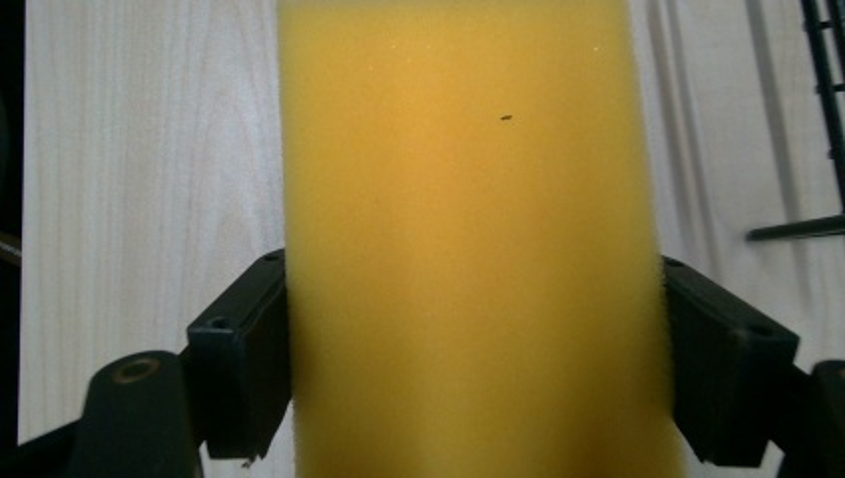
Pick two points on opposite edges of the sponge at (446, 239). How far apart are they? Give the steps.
Actual size ≈ 6.5 cm
Edge pixels: (287, 244), (654, 233)
Size in pixels = √((654 − 287)² + (244 − 233)²) = 367 px
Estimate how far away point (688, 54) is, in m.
0.148
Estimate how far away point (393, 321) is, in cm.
6.9
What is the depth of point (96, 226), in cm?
14.3
